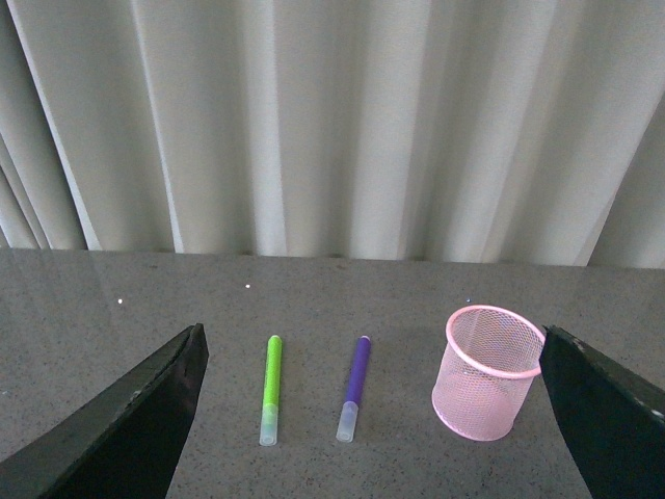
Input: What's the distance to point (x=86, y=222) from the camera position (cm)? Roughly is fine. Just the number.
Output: 62
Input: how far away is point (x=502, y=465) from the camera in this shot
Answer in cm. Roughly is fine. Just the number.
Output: 37
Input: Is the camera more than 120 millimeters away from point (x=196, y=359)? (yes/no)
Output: no
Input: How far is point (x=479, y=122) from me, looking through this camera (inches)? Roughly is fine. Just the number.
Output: 22
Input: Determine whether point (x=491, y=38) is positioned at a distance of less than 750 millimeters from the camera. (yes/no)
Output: yes
